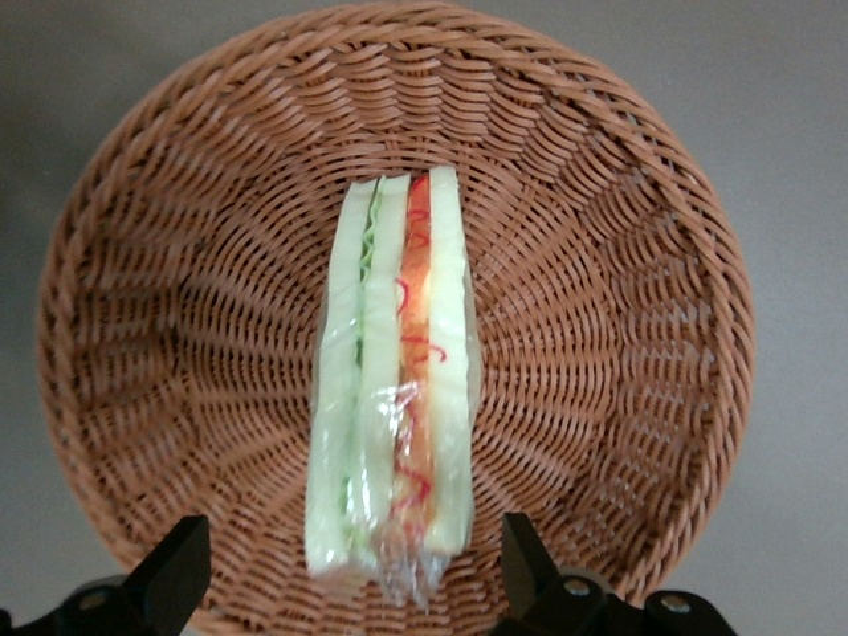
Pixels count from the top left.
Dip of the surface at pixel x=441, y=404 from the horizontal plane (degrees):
33 degrees
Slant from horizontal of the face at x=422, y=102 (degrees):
56 degrees
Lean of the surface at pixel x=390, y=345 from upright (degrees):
45 degrees
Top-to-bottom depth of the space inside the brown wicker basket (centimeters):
4.7cm
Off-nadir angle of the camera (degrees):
11 degrees
